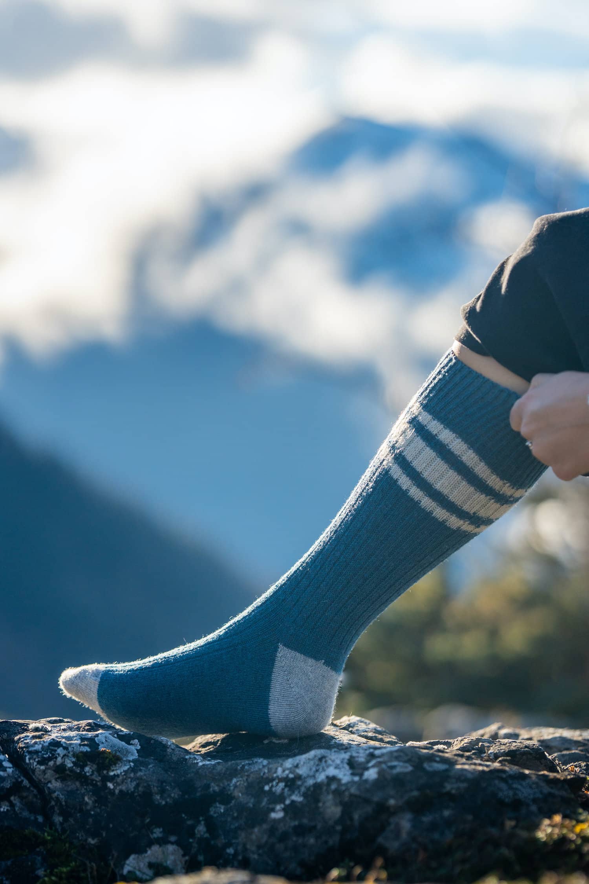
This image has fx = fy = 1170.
The estimated depth of the knitted wool sock at 335,575 from the camera is 97.3 centimetres.
